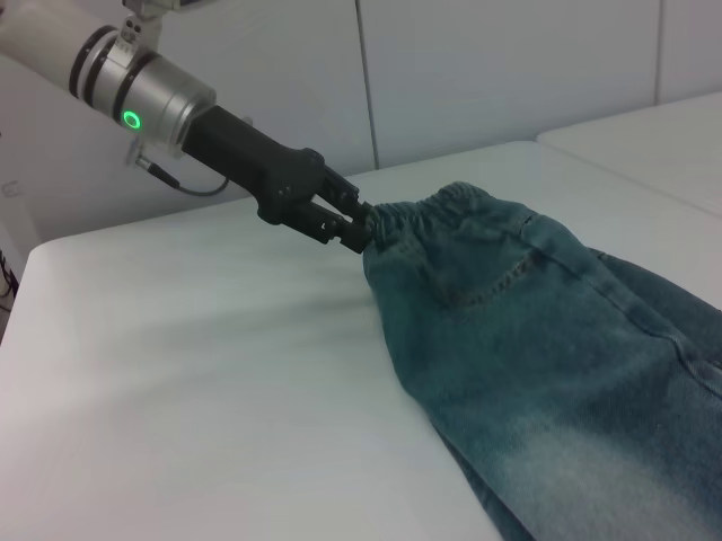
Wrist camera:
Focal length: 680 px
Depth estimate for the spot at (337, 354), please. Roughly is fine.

Somewhere near 452 millimetres.

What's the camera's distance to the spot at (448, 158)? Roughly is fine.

Close to 807 millimetres.

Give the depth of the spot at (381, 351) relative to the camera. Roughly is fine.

449 millimetres from the camera.

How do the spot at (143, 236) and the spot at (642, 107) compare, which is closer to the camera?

The spot at (143, 236) is nearer the lens.

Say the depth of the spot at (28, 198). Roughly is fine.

723 millimetres.

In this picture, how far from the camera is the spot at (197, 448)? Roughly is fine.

It's 383 millimetres away.

